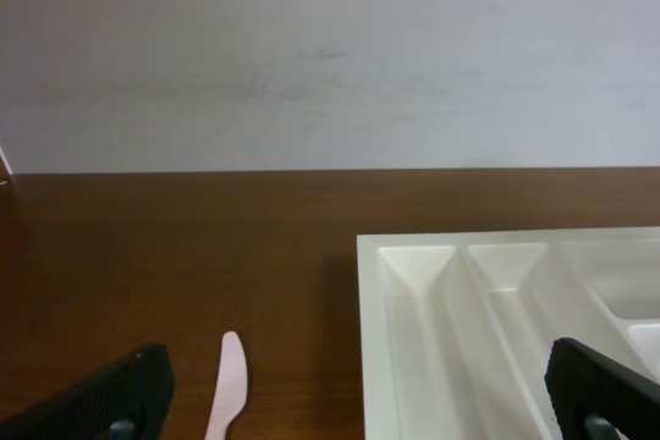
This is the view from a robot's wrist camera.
Distance from the claw tips to the tray at column 472, row 297 is estimated at 239 mm.
